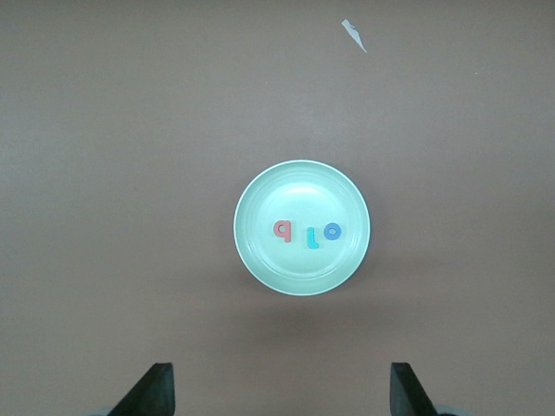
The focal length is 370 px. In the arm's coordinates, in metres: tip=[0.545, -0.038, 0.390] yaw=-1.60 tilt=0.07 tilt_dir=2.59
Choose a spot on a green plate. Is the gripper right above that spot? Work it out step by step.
Green plate: pixel (302, 227)
Spot straight below the gripper: (309, 234)
Error right in the picture ≈ -0.010 m
Error up in the picture ≈ 0.011 m
Picture right, in the arm's axes = (cos(yaw), sin(yaw)) = (cos(-1.60), sin(-1.60)) = (-0.029, -1.000)
Picture up, in the arm's axes = (-sin(yaw), cos(yaw)) = (1.000, -0.029)
Move = error right × picture right + error up × picture up = -0.010 × (-0.029, -1.000) + 0.011 × (1.000, -0.029) = (0.011, 0.010) m
New position = tip + move = (0.545, -0.038) + (0.011, 0.010) = (0.556, -0.028) m
Length of the move = √(0.011² + 0.010²) = 0.015 m
Lined up (within 0.02 m)? 0.015 < 0.02, so yes
